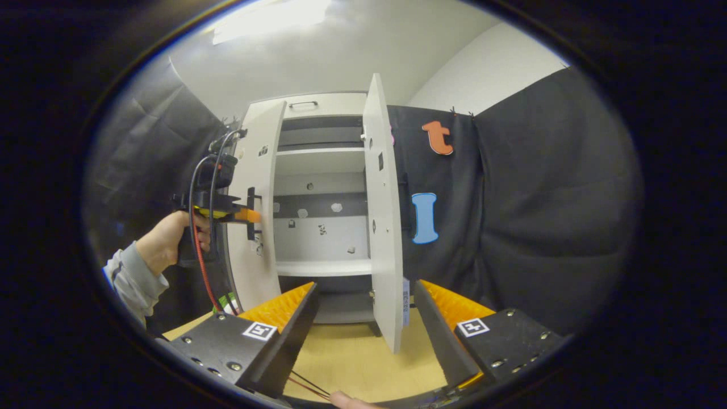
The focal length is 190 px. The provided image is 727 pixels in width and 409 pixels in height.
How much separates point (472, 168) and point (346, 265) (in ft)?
3.057

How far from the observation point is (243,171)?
471mm

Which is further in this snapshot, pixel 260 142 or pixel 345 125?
pixel 345 125

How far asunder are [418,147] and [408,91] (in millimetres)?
1781

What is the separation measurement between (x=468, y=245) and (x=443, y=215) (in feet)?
0.878

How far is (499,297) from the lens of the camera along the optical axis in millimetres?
771

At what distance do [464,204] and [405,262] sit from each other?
1.622 ft

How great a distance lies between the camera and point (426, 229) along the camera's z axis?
3.084 ft

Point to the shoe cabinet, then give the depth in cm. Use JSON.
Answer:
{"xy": [318, 170], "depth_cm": 81.8}

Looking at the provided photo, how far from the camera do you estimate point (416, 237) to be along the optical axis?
0.939 m

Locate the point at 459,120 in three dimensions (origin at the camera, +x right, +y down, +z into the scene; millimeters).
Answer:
(657, -696, 992)

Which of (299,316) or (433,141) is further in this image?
(433,141)

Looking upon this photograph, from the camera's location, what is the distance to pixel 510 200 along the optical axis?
0.751 meters

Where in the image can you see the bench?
[364, 364]

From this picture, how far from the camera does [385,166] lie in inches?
13.49

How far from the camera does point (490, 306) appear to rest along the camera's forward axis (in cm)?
82.5

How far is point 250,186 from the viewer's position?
435mm

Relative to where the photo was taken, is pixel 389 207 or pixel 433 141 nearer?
pixel 389 207

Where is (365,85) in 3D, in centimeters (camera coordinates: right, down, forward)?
(1.2, -178.7, 182.2)
